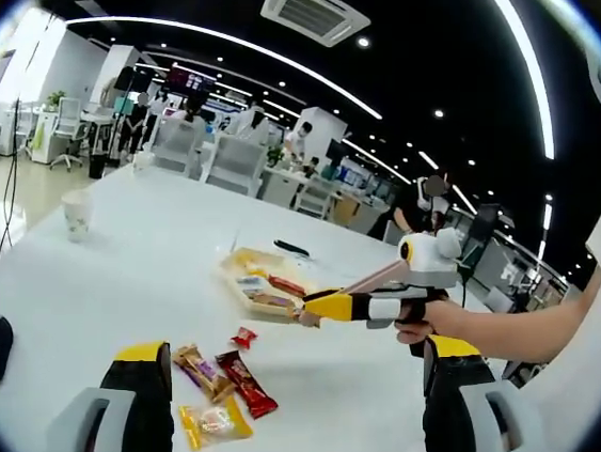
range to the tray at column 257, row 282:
0.4 m
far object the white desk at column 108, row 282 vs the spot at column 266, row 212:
the spot at column 266, row 212
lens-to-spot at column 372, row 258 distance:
1.0 m
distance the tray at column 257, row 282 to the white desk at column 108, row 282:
0.3 m
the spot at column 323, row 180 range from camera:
3.3 m
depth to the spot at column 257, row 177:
1.9 m
